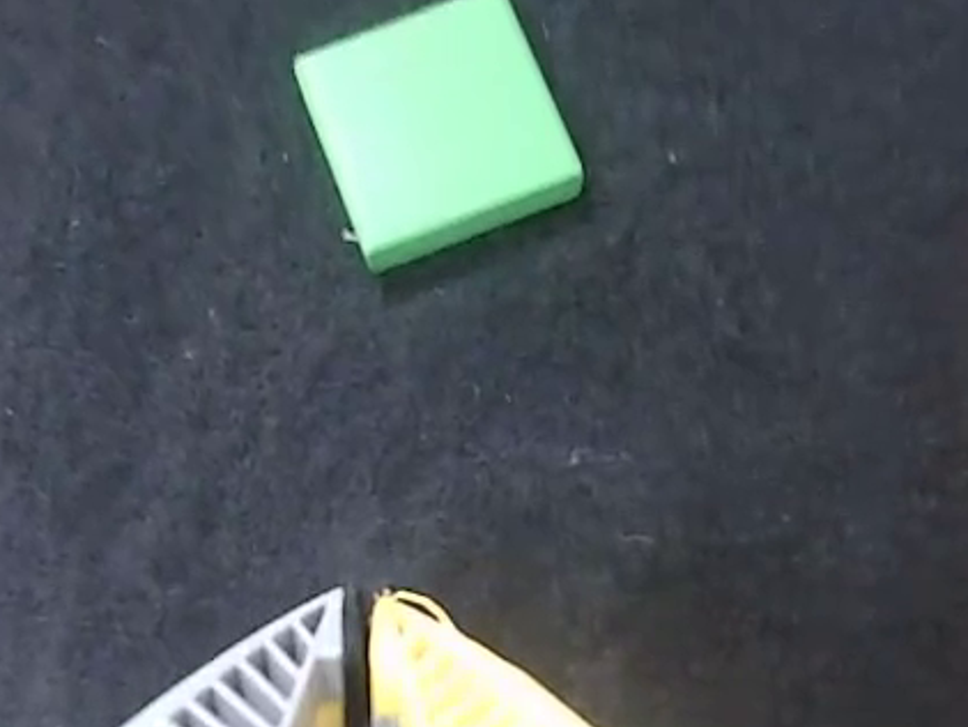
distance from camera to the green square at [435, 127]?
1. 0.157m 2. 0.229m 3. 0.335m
1
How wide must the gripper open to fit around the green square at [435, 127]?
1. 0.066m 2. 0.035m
2
